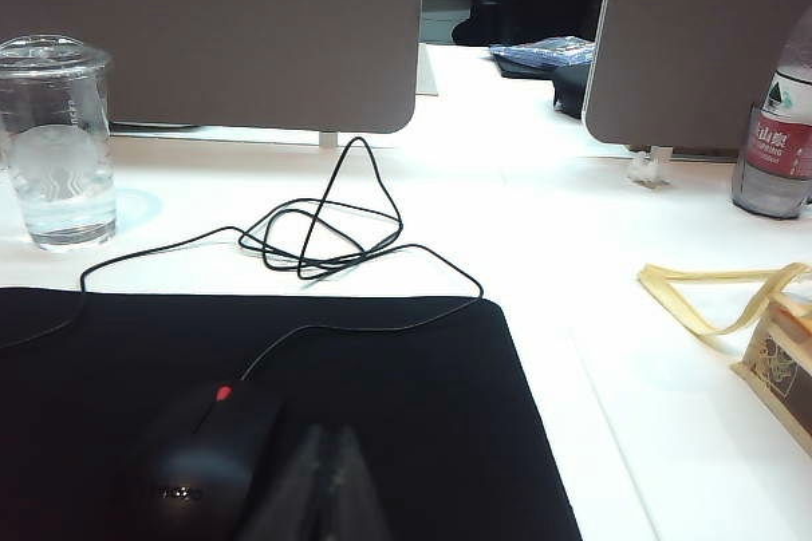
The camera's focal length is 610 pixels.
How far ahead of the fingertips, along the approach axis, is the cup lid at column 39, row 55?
37cm
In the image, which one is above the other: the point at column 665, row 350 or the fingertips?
The point at column 665, row 350
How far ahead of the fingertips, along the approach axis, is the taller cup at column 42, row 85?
34cm
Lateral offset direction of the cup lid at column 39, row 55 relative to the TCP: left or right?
Left
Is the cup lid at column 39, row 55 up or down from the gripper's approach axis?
Down
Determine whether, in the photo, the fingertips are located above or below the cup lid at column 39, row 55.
Below
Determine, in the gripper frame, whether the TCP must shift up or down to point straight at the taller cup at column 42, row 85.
Down
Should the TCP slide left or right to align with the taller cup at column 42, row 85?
Left
